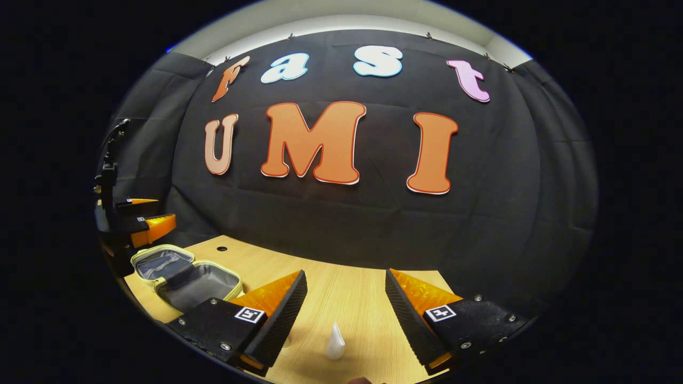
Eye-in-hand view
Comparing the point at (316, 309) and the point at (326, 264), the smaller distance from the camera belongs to the point at (316, 309).
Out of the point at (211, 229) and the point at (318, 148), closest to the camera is the point at (318, 148).
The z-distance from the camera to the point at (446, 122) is 451 mm.
